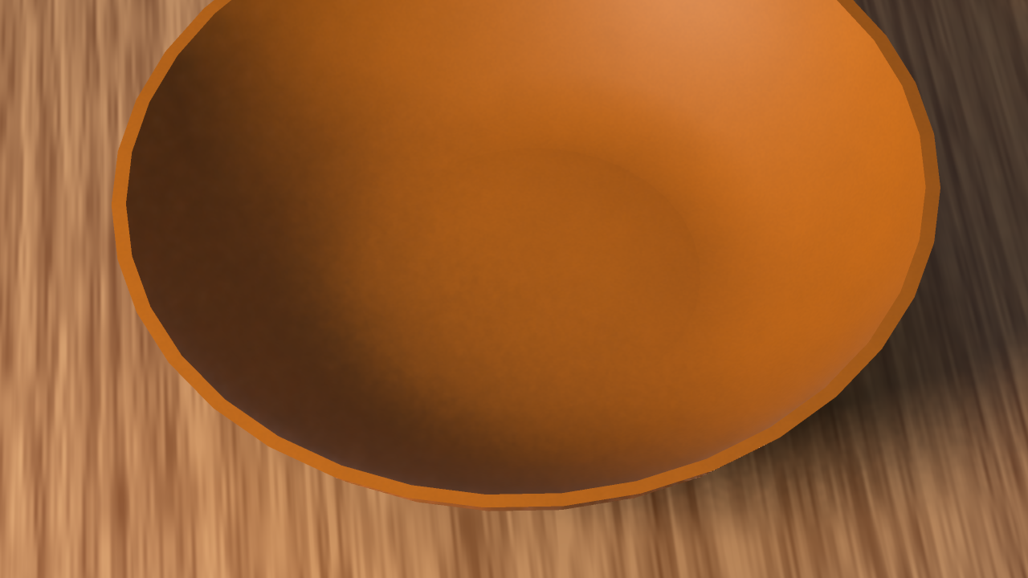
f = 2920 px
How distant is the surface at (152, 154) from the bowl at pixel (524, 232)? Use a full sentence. Measured in 3D, the distance from the bowl at pixel (524, 232) to the surface at (152, 154) is 3.3 in.
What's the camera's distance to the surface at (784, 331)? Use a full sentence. The z-distance from the camera to the surface at (784, 331) is 24.0 in.
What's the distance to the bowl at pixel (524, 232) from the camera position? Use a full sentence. The estimated depth of the bowl at pixel (524, 232) from the camera is 25.1 in.
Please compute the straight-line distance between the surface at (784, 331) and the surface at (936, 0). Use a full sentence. The segment joining the surface at (784, 331) and the surface at (936, 0) has a length of 4.6 in.
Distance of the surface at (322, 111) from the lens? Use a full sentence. Along the camera's viewing axis, the surface at (322, 111) is 25.6 in out.
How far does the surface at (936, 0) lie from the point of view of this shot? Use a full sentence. The distance from the camera to the surface at (936, 0) comes out to 27.0 in.
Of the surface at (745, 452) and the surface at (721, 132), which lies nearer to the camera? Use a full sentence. Of the two, the surface at (745, 452) and the surface at (721, 132), the one nearest the camera is the surface at (745, 452).
